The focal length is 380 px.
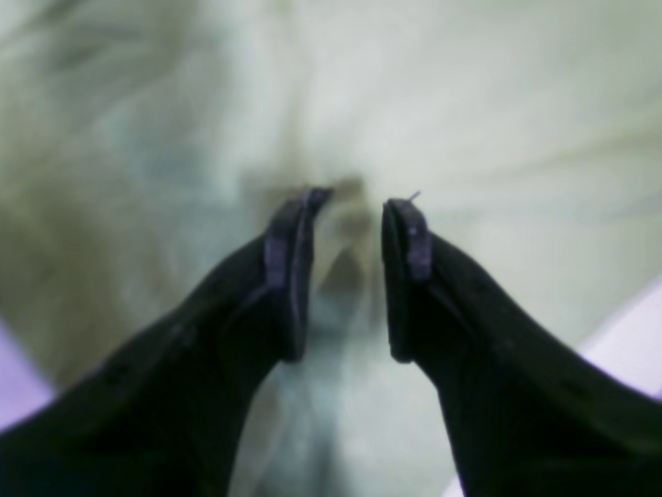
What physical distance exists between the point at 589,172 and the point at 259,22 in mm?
155

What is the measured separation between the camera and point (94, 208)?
12.9 centimetres

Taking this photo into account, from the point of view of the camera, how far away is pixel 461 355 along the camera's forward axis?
7.3cm

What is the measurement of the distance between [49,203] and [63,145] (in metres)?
0.020

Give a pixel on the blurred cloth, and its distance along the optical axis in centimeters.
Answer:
(523, 137), 15.7 centimeters

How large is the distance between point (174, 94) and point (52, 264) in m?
0.070

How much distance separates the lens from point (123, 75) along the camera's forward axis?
4.83 inches

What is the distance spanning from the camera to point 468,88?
147 millimetres

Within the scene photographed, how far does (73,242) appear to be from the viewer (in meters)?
0.130

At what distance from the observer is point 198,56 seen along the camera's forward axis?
126mm

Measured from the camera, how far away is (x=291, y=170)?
0.460 ft

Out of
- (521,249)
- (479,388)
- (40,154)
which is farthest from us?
(521,249)

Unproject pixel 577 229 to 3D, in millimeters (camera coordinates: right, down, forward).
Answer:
(119, -9, 174)

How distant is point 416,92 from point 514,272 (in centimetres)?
9.3

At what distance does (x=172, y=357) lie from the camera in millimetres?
65

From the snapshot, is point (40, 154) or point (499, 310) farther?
point (40, 154)

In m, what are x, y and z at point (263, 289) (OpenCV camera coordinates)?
(-0.015, 0.009, 0.085)

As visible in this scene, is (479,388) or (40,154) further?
(40,154)
